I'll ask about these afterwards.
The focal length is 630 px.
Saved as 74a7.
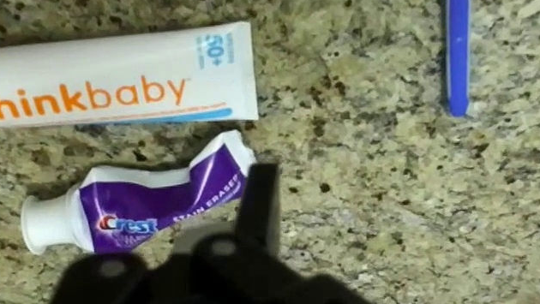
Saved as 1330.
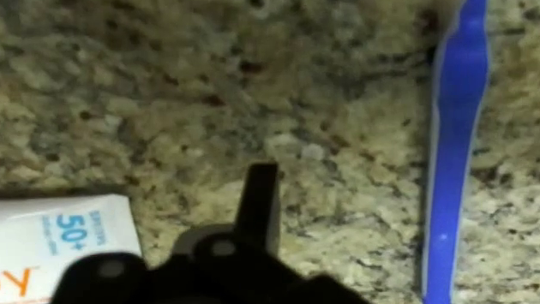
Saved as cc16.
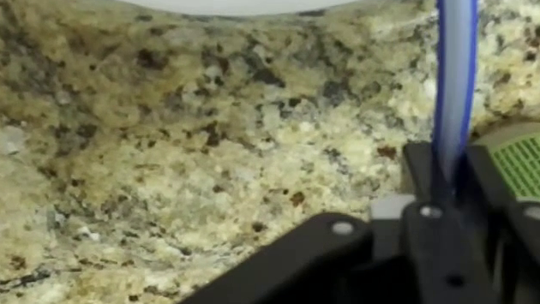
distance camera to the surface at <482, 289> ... 9.4 cm.
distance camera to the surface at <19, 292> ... 26.8 cm.
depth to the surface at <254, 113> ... 23.0 cm.
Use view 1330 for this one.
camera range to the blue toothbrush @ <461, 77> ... 13.9 cm.
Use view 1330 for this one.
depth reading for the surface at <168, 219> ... 20.4 cm.
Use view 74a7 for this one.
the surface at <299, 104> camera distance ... 31.2 cm.
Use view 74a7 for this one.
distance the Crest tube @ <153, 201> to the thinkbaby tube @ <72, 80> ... 7.9 cm.
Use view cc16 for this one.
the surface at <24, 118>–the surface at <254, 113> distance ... 7.7 cm.
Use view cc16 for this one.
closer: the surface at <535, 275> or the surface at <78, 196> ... The surface at <535, 275>.
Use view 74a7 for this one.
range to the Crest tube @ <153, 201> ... 33.0 cm.
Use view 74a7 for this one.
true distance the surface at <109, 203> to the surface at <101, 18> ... 10.0 cm.
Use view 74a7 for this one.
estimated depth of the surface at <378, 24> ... 27.9 cm.
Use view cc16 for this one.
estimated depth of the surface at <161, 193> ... 24.6 cm.
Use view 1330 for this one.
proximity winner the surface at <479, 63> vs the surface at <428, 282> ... The surface at <479, 63>.
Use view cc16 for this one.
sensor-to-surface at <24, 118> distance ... 22.3 cm.
